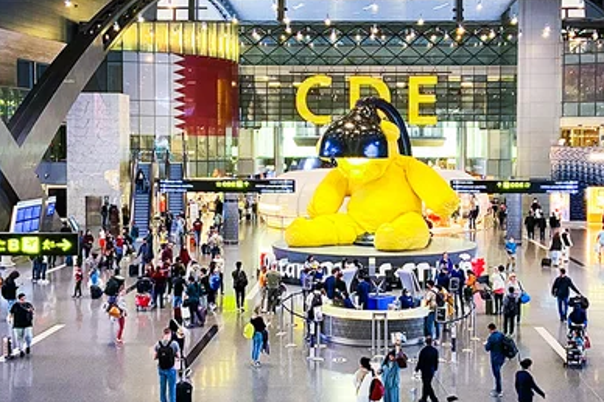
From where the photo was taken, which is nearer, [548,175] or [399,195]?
[399,195]

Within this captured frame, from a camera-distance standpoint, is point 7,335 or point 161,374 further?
point 7,335

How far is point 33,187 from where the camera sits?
34755 millimetres

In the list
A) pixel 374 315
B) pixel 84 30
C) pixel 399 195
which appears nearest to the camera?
pixel 374 315

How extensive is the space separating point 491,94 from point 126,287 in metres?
54.5

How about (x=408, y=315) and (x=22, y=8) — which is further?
(x=22, y=8)

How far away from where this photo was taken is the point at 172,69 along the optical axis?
209ft

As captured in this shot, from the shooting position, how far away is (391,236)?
96.2 feet

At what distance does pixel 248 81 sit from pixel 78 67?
4051 cm

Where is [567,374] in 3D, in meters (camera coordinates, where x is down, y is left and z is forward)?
(2.72, -4.17, 16.97)

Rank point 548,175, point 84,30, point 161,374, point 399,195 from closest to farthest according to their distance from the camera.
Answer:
point 161,374 → point 399,195 → point 84,30 → point 548,175

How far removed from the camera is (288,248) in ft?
103

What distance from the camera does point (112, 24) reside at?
42840 millimetres

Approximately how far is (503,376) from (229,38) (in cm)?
5493

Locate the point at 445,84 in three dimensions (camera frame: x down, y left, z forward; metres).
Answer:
(-8.33, -10.36, 79.43)

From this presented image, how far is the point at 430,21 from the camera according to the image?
260 feet

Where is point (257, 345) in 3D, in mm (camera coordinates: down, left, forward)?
(2361, 726, 18064)

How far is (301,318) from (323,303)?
1890mm

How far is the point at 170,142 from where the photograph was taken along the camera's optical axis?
6375 cm

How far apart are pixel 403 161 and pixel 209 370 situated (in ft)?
47.7

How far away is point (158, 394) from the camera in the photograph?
1583 cm

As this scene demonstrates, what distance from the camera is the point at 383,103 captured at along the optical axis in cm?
3210

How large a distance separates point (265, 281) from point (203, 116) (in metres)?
43.9
